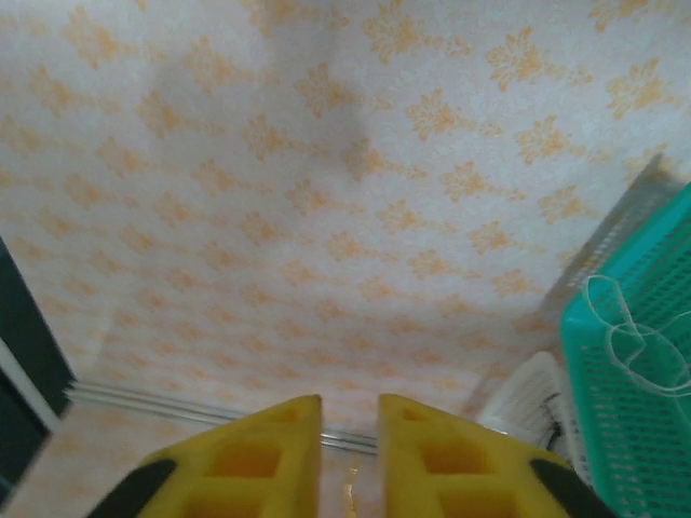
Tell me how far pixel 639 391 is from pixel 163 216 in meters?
0.64

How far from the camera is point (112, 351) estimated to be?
857 millimetres

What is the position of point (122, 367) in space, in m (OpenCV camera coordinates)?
(-0.486, 0.240, 0.896)

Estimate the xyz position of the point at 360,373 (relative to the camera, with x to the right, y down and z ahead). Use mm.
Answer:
(20, 228, 813)

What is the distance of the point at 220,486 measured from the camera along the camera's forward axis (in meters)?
0.06

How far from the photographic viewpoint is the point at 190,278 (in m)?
0.68

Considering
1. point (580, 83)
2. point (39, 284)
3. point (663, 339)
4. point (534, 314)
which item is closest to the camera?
point (580, 83)

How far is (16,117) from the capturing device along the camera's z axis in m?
0.51

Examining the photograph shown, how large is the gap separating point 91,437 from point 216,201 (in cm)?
68.6

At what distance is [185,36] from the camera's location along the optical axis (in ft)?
1.40

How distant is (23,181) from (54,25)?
0.25m

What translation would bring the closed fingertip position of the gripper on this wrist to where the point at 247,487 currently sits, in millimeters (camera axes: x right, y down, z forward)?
(-15, -3, -35)

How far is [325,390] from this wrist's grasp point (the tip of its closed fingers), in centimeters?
81.0

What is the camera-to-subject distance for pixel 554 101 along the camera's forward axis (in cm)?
42.9

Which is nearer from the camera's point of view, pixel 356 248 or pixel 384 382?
pixel 356 248

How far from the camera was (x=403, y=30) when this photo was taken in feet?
1.31

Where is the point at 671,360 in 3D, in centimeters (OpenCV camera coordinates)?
(37.0, 12.2, 48.2)

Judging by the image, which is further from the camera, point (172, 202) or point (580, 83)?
point (172, 202)

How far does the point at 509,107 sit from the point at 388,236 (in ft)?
0.72

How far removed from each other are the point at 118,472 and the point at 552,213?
0.95 meters

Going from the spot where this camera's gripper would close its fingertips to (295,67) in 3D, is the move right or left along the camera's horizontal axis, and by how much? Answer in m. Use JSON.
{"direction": "left", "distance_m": 0.057}

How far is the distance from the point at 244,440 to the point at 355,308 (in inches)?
24.20

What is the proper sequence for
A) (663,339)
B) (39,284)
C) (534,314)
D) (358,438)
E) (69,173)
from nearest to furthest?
(663,339), (69,173), (534,314), (39,284), (358,438)

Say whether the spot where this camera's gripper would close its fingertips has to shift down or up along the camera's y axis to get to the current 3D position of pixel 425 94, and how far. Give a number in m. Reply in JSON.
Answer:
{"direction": "up", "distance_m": 0.203}

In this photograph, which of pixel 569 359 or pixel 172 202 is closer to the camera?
pixel 569 359

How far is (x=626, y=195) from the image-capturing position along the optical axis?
0.49m

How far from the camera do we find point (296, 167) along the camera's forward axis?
1.698ft
